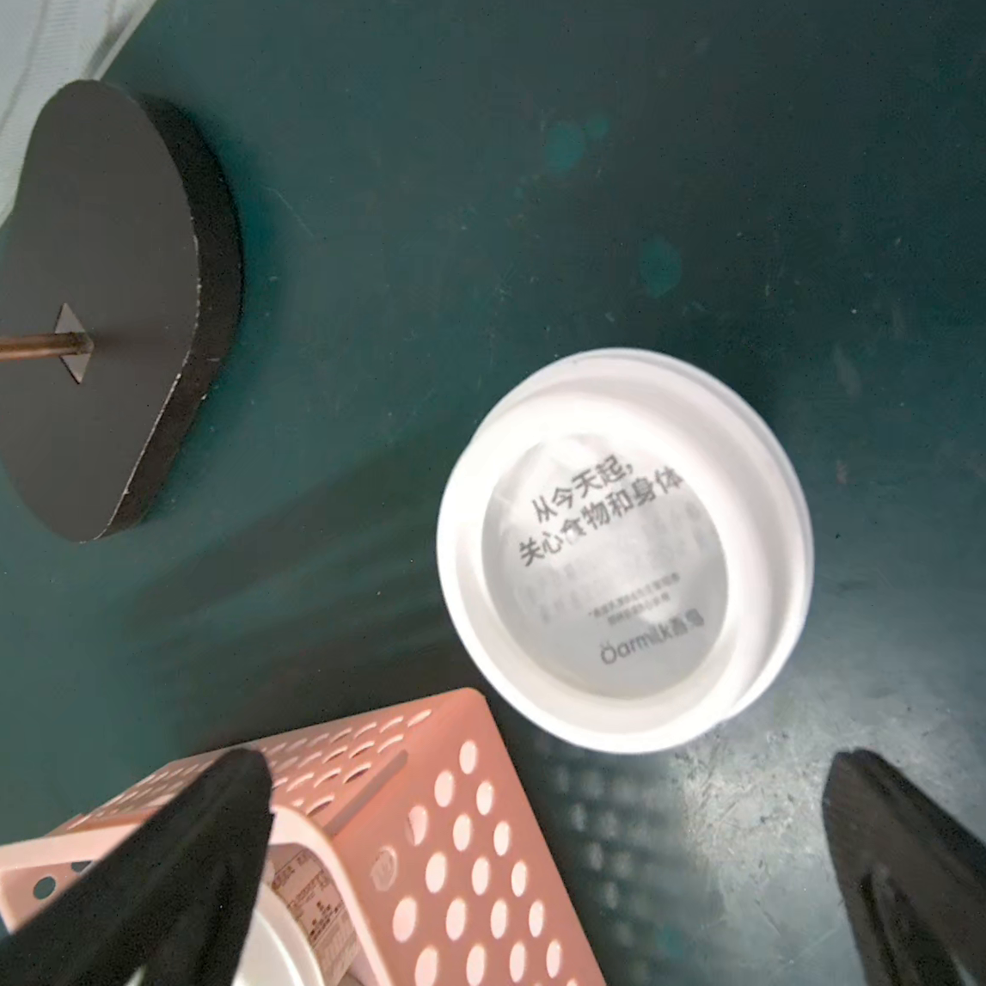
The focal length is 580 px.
The gripper needs to line up with the pink basket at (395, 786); what side-to-side move does that take?
(1) left: 1.7 inches
(2) right: 1.7 inches
=> 1
How far is the white-lidded yogurt cup at (631, 439) laterally from where the fingertips are? [inches]
=> right: 0.6 inches
Vertical offset of the white-lidded yogurt cup at (631, 439) w.r.t. gripper axis, end-effector frame.
(1) up: 1.9 inches
(2) down: 1.9 inches
=> 1
Depth to the pink basket, please.
(1) 6.7 inches
(2) 4.7 inches
(3) 2.3 inches
(4) 3.3 inches
=> 1
How far is the white-lidded yogurt cup at (631, 439) beyond where the jaws currently end, along the gripper axis?
(1) 0.5 inches
(2) 0.9 inches
=> 2
